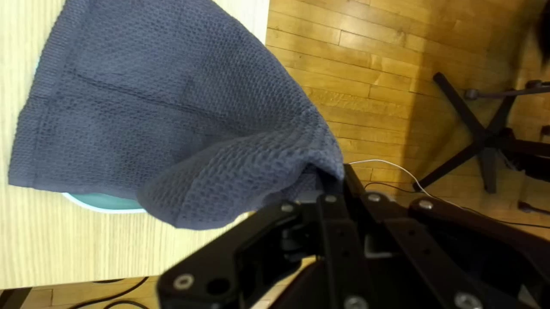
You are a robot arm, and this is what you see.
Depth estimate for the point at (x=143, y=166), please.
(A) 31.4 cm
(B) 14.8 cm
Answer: A
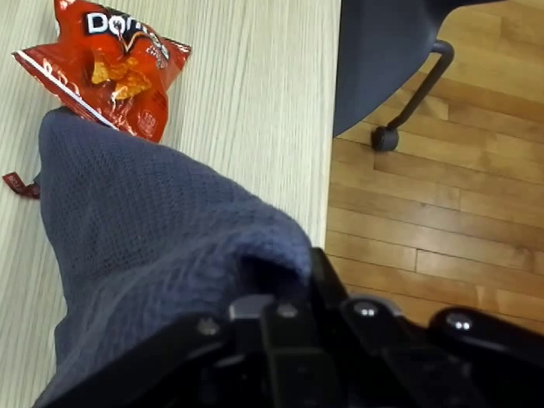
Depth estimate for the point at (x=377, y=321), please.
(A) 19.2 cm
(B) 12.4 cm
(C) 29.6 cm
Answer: B
